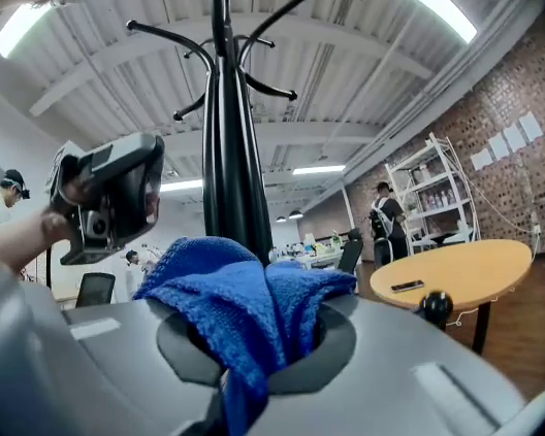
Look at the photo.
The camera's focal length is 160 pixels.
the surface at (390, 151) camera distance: 113.1in
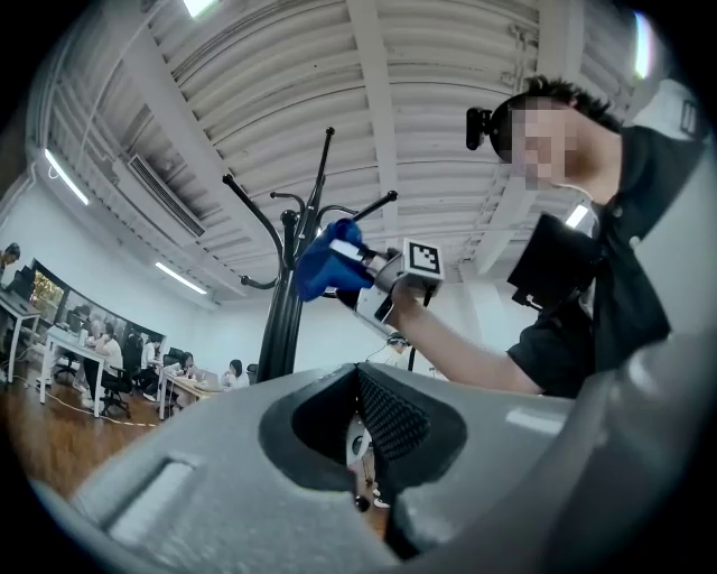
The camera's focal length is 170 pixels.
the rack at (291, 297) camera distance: 10.7in
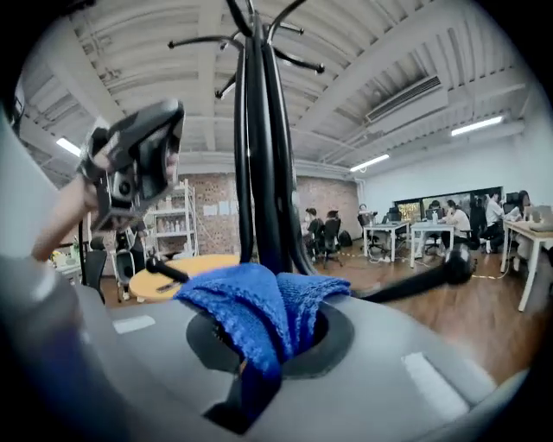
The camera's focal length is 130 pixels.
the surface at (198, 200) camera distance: 116.8in
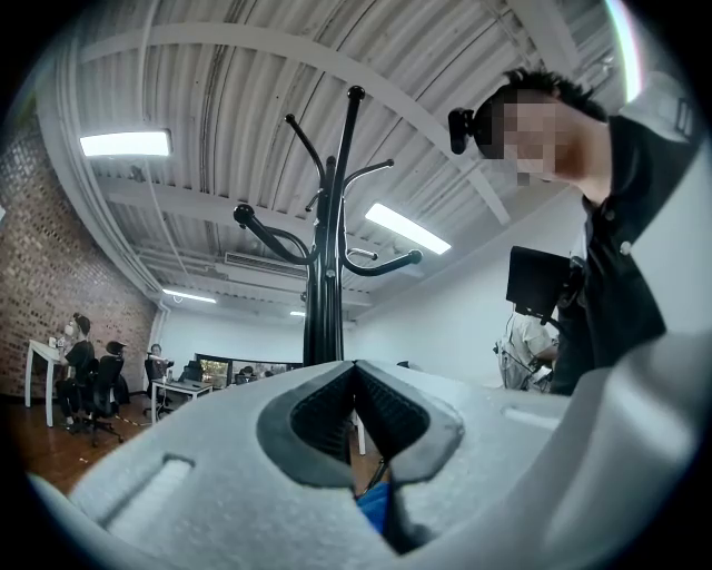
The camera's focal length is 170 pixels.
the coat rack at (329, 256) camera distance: 9.2in
